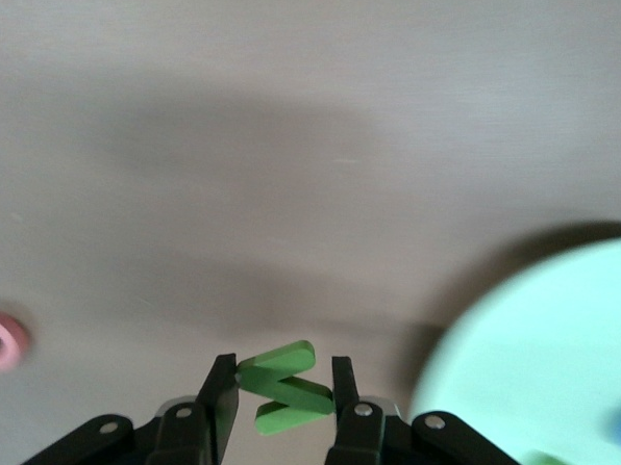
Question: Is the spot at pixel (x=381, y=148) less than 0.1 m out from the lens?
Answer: No

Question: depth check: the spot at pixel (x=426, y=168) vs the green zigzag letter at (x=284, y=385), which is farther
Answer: The spot at pixel (x=426, y=168)

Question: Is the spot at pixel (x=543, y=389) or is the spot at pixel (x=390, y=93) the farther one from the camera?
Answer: The spot at pixel (x=543, y=389)

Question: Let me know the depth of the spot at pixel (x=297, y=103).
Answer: Approximately 0.182 m

